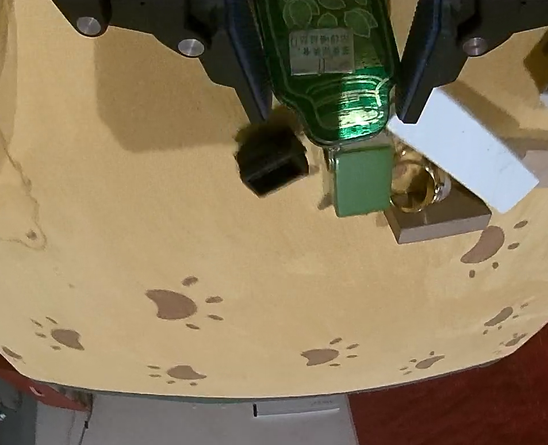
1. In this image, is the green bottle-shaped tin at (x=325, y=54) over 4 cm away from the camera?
yes
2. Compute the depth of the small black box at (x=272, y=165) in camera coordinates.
14.8 cm
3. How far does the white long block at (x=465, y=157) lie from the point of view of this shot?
15.1 cm
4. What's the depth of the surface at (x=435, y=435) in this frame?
76.0 cm
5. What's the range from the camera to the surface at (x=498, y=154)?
14.6 cm
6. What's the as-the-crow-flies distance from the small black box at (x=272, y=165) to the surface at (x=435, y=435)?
95.6 cm
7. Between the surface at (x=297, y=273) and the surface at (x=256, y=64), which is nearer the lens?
the surface at (x=256, y=64)
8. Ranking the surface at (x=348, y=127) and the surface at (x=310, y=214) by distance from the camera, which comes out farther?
the surface at (x=310, y=214)
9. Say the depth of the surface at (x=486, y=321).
35.1 cm
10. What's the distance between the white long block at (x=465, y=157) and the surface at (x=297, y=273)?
13.6 cm
